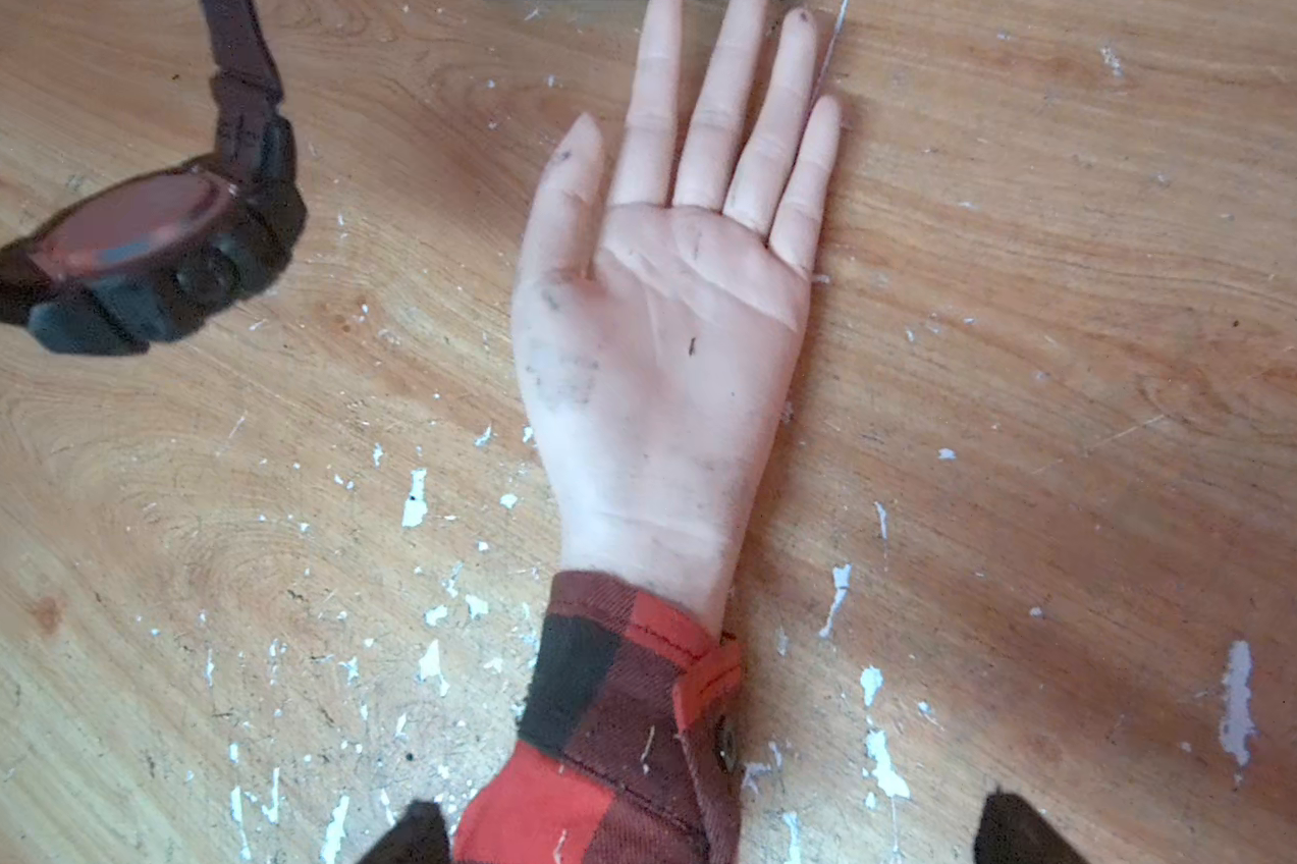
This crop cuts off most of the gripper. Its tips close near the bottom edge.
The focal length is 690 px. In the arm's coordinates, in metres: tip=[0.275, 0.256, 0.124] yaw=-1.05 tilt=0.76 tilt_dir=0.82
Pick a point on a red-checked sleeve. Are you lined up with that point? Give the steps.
Red-checked sleeve: at (595, 835)
Where the gripper would land if lowered straight down: (818, 734)
Offset right in the picture ≈ -0.043 m
Offset up in the picture ≈ -0.015 m
Picture right, in the arm's axes = (cos(yaw), sin(yaw)) = (cos(-1.05), sin(-1.05)) = (0.498, -0.867)
Picture up, in the arm's axes = (-sin(yaw), cos(yaw)) = (0.867, 0.498)
Move = offset right × picture right + offset up × picture up = -0.043 × (0.498, -0.867) + (-0.015) × (0.867, 0.498) = (-0.034, 0.030) m
Goal = tip + move = (0.275, 0.256) + (-0.034, 0.030) = (0.241, 0.286) m
Distance to move = √((-0.034)² + 0.030²) = 0.045 m
Lined up (within 0.02 m)? 0.045 ≥ 0.02, so no
